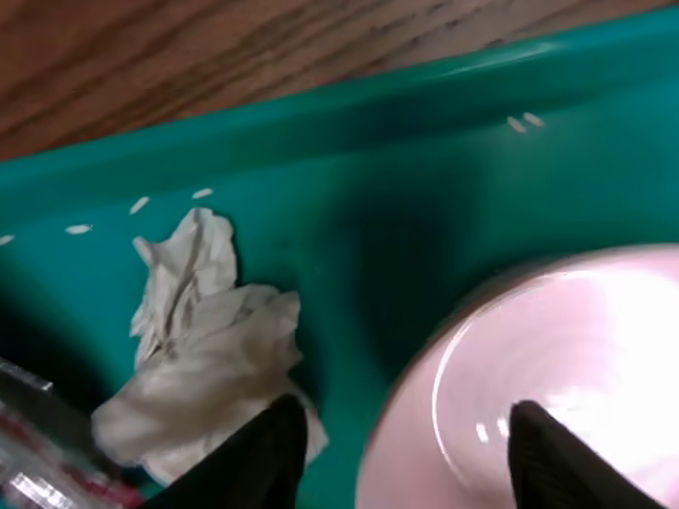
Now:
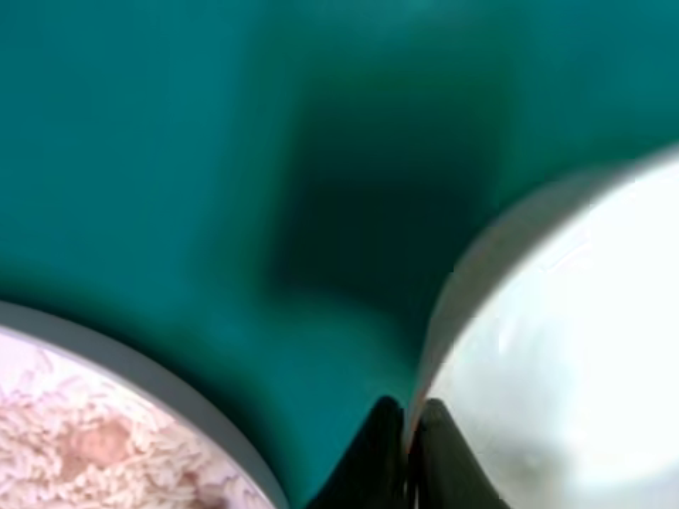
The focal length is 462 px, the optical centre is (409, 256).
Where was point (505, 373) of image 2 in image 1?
out of view
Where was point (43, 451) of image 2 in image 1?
out of view
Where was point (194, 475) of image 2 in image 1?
out of view
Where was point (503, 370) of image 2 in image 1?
out of view
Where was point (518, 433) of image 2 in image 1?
out of view
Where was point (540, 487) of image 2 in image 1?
out of view
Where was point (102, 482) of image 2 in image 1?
out of view
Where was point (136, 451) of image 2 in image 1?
out of view
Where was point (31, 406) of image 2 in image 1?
out of view
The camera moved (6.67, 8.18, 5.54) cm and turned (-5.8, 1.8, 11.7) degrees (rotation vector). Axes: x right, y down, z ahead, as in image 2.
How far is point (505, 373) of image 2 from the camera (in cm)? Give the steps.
Same point in image 1: out of view, so can't triangulate
Depth ≈ 11.3 cm
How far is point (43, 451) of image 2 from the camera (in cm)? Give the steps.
Same point in image 1: out of view, so can't triangulate
Depth ≈ 11.6 cm
